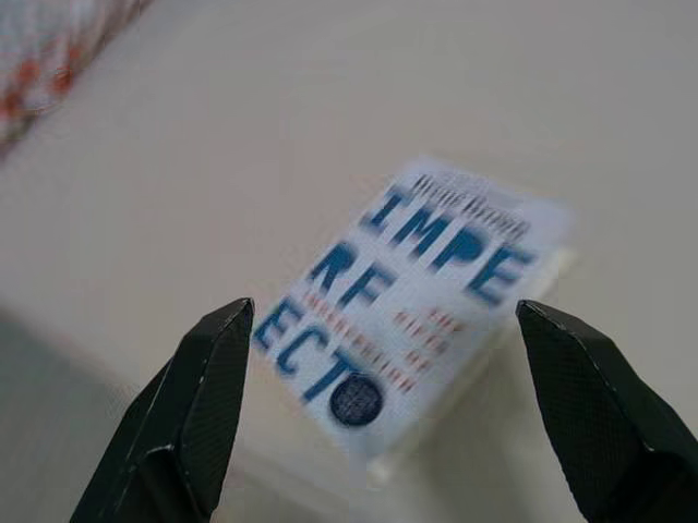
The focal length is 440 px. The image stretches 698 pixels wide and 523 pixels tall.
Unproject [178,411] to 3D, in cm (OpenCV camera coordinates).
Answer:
(-2.7, 2.5, 6.9)

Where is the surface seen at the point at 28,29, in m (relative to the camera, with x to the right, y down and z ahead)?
(-0.479, -0.335, 0.658)

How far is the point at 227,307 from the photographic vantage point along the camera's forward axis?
0.346 ft

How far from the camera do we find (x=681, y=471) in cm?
6.5

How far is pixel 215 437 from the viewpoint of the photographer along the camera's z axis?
79mm

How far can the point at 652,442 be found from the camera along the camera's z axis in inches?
2.57

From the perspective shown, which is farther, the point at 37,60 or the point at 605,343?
the point at 37,60

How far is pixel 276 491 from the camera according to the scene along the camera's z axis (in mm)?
261

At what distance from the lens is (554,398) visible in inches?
3.60

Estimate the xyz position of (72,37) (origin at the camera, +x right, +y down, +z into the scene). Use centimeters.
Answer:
(-44.1, -34.4, 69.8)

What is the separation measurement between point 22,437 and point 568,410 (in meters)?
1.040

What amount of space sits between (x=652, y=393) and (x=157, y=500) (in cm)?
8.1

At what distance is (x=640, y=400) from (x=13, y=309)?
56.1 centimetres

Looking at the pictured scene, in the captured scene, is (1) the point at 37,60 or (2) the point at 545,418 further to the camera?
(1) the point at 37,60

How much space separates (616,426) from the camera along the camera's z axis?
7.1 cm

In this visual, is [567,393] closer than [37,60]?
Yes

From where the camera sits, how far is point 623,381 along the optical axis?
7.6 centimetres

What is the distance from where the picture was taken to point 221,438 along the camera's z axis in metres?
0.082

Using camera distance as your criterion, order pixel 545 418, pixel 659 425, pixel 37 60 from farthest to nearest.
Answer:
1. pixel 37 60
2. pixel 545 418
3. pixel 659 425

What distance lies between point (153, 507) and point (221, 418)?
0.020 meters

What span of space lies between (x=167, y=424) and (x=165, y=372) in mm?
13

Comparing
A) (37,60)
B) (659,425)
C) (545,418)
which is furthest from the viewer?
(37,60)

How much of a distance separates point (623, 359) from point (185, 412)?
0.251ft
